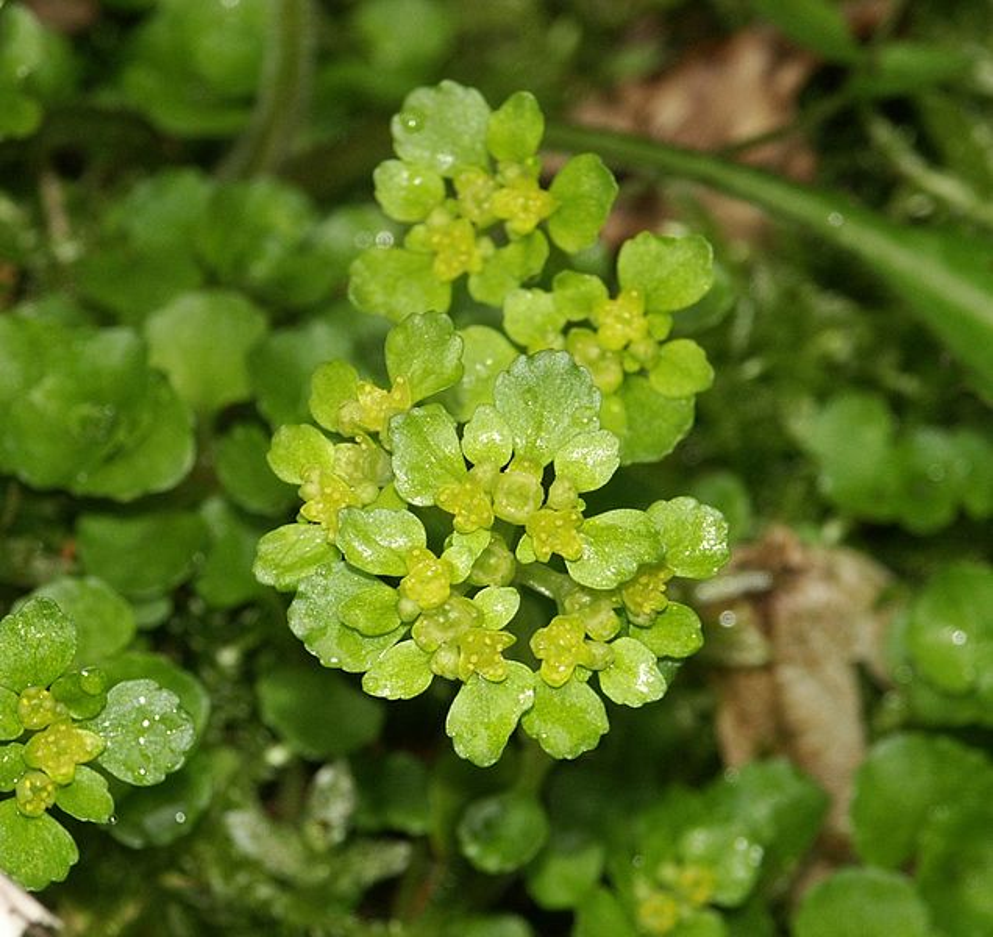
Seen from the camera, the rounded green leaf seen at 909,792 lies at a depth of 17.7 centimetres.
